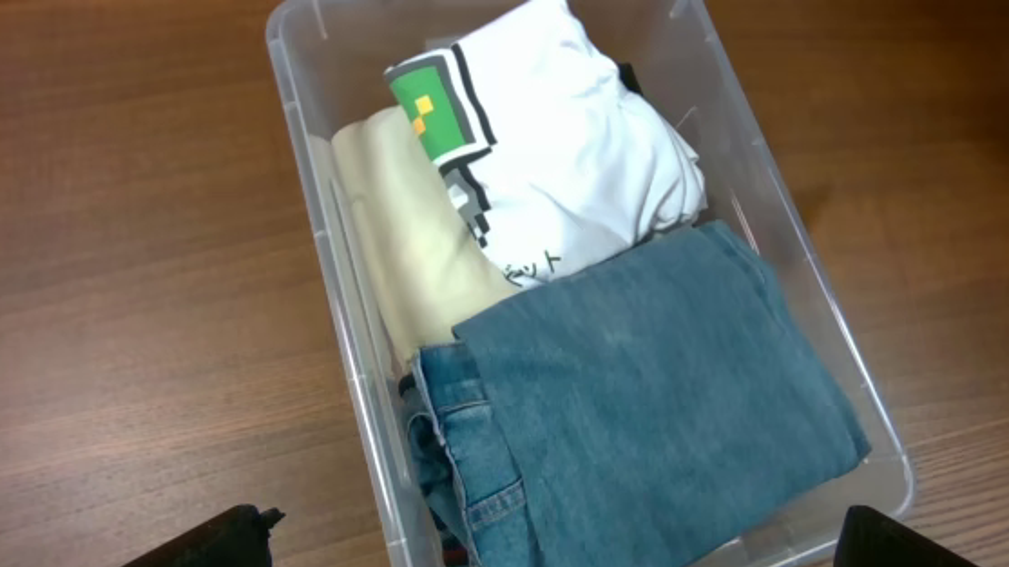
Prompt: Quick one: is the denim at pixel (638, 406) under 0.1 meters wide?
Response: no

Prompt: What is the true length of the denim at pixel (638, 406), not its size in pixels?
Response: 0.237 meters

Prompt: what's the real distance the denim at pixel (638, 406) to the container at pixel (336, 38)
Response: 0.297 meters

